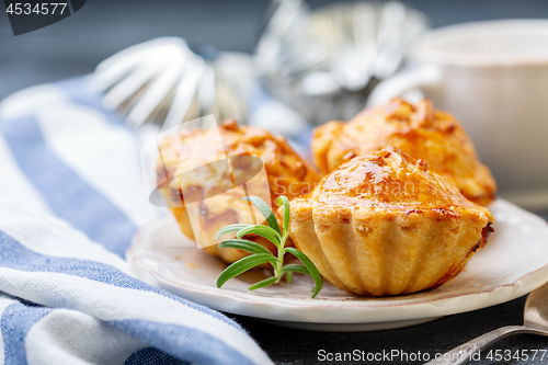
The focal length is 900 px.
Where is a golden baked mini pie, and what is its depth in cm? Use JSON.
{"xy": [387, 226], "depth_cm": 31.9}
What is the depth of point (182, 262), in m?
0.37
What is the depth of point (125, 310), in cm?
31.8
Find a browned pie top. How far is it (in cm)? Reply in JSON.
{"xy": [388, 186], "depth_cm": 32.8}
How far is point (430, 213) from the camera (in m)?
0.32
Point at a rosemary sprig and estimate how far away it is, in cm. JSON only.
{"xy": [264, 252], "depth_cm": 34.4}
